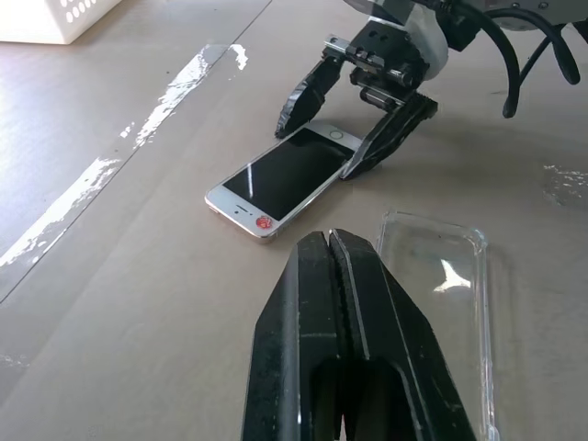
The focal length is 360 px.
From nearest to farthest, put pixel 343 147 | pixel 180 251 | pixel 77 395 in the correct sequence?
pixel 77 395 → pixel 180 251 → pixel 343 147

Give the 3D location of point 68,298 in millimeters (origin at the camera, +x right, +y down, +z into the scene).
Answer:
(-118, 40, 187)

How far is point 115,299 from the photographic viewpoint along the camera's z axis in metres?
0.19

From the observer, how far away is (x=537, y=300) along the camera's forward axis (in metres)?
0.18

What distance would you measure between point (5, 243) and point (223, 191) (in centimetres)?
12.7

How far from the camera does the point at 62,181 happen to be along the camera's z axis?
0.768 ft

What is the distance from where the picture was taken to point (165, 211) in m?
0.23

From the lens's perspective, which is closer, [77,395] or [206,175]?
[77,395]

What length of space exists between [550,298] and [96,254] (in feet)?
0.81

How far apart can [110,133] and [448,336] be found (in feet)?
0.86

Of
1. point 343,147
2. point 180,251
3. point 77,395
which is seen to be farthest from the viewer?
point 343,147

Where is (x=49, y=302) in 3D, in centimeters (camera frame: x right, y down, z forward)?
(-12.7, 4.2, 18.5)

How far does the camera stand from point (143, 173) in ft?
0.82

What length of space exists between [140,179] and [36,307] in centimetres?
9.9

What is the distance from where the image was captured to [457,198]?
9.11 inches

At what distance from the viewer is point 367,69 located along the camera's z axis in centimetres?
25.3

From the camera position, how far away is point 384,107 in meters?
0.26

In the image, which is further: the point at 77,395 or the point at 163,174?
the point at 163,174

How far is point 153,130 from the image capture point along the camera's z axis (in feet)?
0.92

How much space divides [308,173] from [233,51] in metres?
0.20

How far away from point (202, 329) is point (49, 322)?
3.05 inches

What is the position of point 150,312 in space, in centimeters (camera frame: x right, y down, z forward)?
(-7.2, 4.6, 18.2)

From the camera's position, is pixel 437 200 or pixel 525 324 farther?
pixel 437 200
